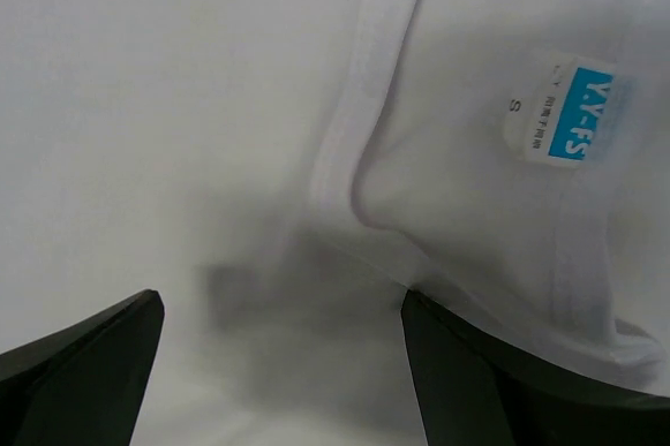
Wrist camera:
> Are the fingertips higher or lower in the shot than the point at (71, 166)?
Lower
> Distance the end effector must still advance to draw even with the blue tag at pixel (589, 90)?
About 19 millimeters
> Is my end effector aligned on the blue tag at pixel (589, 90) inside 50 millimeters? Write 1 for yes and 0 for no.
0
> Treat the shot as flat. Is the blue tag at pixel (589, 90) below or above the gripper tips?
Above
